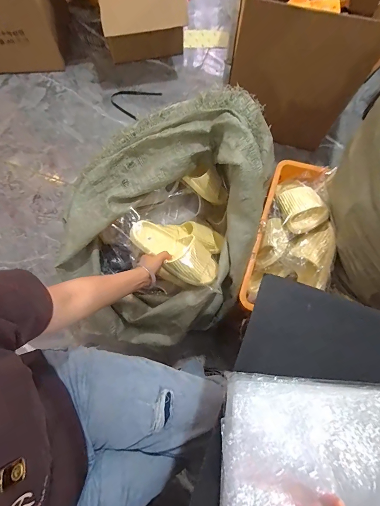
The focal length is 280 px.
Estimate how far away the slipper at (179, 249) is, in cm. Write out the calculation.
Opposite edges: (144, 220), (206, 285)
Actual size across the line of sight ≈ 23.3 cm
Apparent size = √((206 − 144)² + (285 − 220)²) = 90 px
Distance from the camera = focal length × actual size ÷ apparent size = 280 × 23.3 ÷ 90 = 72.5 cm
